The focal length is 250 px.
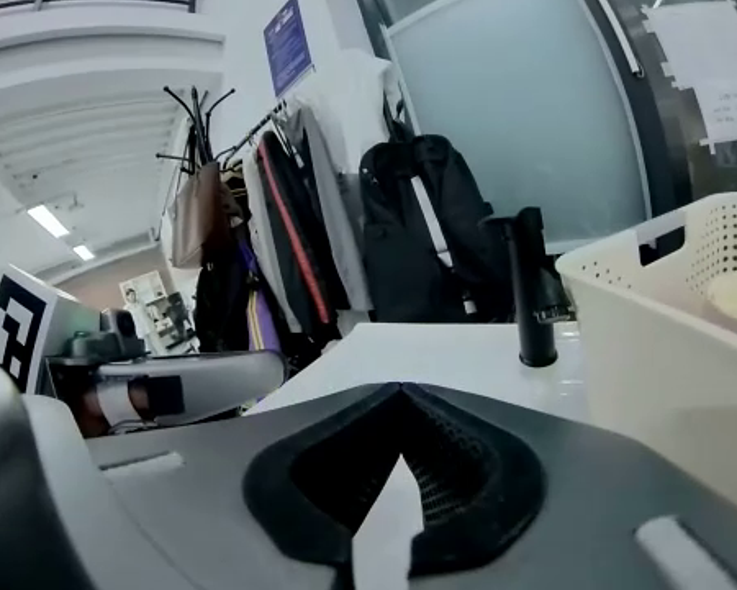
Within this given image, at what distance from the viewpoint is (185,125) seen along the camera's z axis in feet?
2.564

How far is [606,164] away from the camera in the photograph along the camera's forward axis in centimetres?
58.0

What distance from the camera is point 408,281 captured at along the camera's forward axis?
19.65 inches

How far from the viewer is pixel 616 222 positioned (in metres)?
0.640

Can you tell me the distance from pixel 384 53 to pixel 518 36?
2.045ft

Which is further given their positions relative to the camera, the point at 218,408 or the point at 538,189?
the point at 538,189

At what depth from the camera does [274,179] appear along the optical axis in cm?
69.0

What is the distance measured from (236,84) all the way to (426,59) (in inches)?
46.39

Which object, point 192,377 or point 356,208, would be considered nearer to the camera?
point 192,377

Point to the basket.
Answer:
[698, 310]

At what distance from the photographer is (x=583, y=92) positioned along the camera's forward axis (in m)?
0.509

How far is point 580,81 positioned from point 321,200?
1034 millimetres

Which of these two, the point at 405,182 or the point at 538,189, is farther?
the point at 538,189

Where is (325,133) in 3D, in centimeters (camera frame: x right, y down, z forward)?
(-15.0, -50.1, 68.1)

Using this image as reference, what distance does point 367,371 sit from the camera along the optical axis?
38.8 centimetres

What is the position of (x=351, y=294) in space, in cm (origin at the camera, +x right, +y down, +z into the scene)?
(-4.9, -0.2, 70.3)

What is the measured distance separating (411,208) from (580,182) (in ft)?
2.412

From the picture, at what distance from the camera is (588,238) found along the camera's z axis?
28.98 inches
